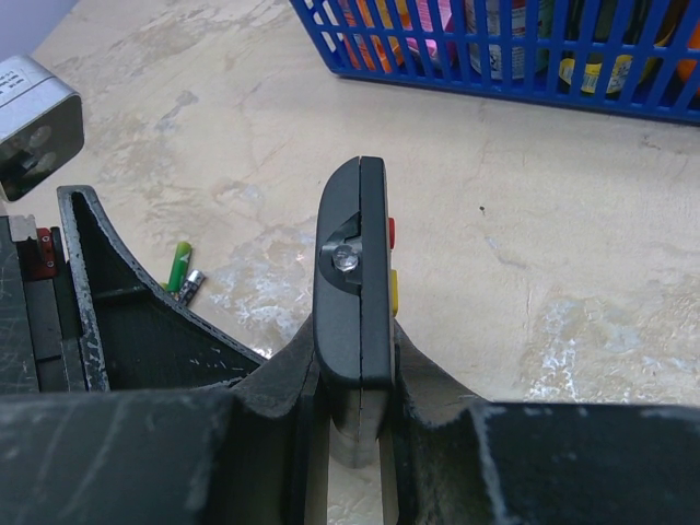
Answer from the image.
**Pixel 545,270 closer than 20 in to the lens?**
Yep.

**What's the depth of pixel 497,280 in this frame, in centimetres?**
About 25.6 cm.

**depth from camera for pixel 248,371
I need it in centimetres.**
About 16.5 cm.

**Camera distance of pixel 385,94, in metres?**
About 0.360 m.

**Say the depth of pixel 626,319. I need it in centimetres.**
About 22.5 cm.

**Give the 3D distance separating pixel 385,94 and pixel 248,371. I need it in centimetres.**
About 27.7 cm.

